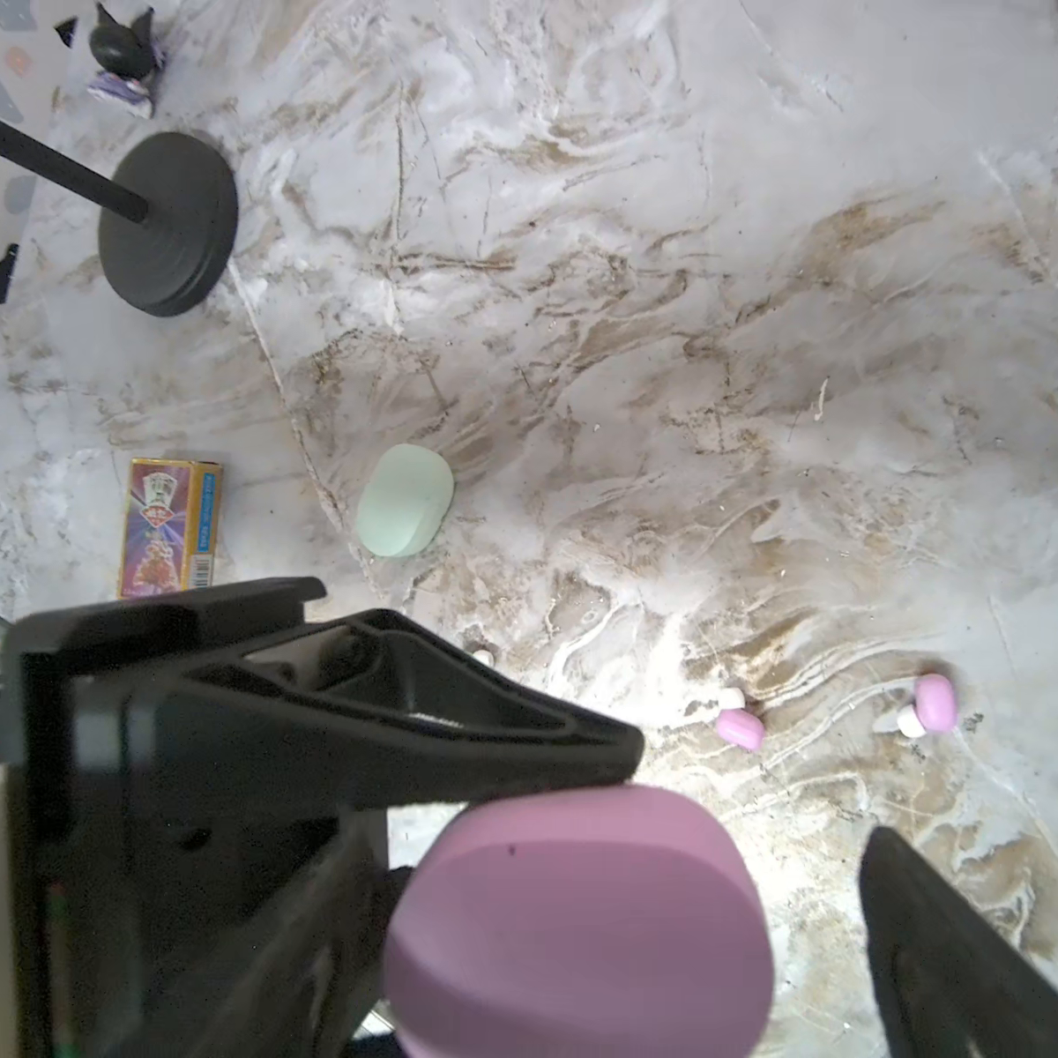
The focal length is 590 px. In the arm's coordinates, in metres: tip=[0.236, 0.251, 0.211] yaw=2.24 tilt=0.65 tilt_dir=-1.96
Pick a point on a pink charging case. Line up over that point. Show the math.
Pink charging case: at (578, 923)
Where the gripper would land: (609, 862)
Offset right in the picture ≈ -0.002 m
Offset up in the picture ≈ -0.005 m
Picture right, in the arm's axes = (cos(yaw), sin(yaw)) = (cos(2.24), sin(2.24)) = (-0.620, 0.784)
Picture up, in the arm's axes = (-sin(yaw), cos(yaw)) = (-0.784, -0.620)
Move = offset right × picture right + offset up × picture up = -0.002 × (-0.620, 0.784) + (-0.005) × (-0.784, -0.620) = (0.005, 0.002) m
Target = tip + move = (0.236, 0.251) + (0.005, 0.002) = (0.241, 0.253) m
Distance to move = √(0.005² + 0.002²) = 0.005 m
Lined up already (within 0.02 m)? 0.005 < 0.02, so yes
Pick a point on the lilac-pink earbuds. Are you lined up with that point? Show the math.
Lilac-pink earbuds: at (741, 729)
Where the gripper would land: (609, 862)
Offset right in the picture ≈ -0.005 m (as if seen from straight overhead; perspective puts the point's pixel right of the landing spot)
Offset up in the picture ≈ -0.020 m (as if seen from straight overhead; perspective puts the point's pixel above the landing spot)
Picture right, in the arm's axes = (cos(yaw), sin(yaw)) = (cos(2.24), sin(2.24)) = (-0.620, 0.784)
Picture up, in the arm's axes = (-sin(yaw), cos(yaw)) = (-0.784, -0.620)
Move = offset right × picture right + offset up × picture up = -0.005 × (-0.620, 0.784) + (-0.020) × (-0.784, -0.620) = (0.019, 0.008) m
Target = tip + move = (0.236, 0.251) + (0.019, 0.008) = (0.255, 0.259) m
Distance to move = √(0.019² + 0.008²) = 0.021 m
Lined up (within 0.02 m)? 0.021 ≥ 0.02, so no
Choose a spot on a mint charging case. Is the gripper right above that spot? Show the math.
Mint charging case: at (406, 500)
Where the gripper would land: (609, 862)
Offset right in the picture ≈ -0.176 m
Offset up in the picture ≈ 0.082 m
Picture right, in the arm's axes = (cos(yaw), sin(yaw)) = (cos(2.24), sin(2.24)) = (-0.620, 0.784)
Picture up, in the arm's axes = (-sin(yaw), cos(yaw)) = (-0.784, -0.620)
Move = offset right × picture right + offset up × picture up = -0.176 × (-0.620, 0.784) + 0.082 × (-0.784, -0.620) = (0.045, -0.189) m
Target = tip + move = (0.236, 0.251) + (0.045, -0.189) = (0.281, 0.062) m
Distance to move = √(0.045² + (-0.189)²) = 0.194 m
Lined up (within 0.02 m)? 0.194 ≥ 0.02, so no
